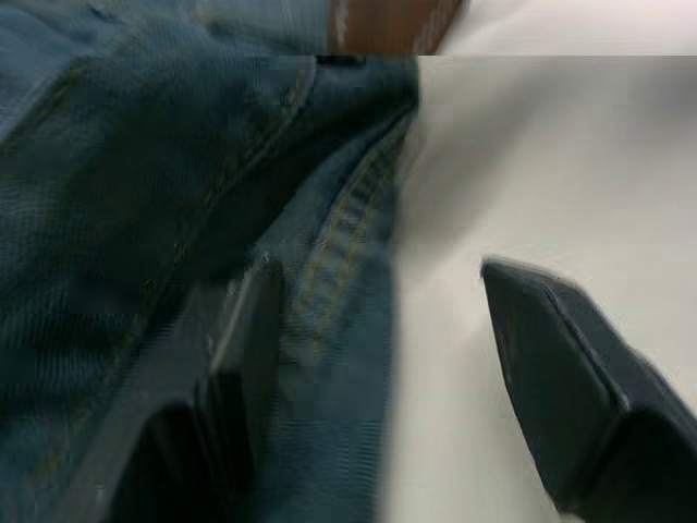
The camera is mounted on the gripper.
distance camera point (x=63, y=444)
~69 millimeters
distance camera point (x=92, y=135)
~72 millimeters
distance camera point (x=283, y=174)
~111 millimeters
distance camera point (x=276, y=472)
~81 millimeters
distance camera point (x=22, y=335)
~69 millimeters
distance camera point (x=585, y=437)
~60 millimeters
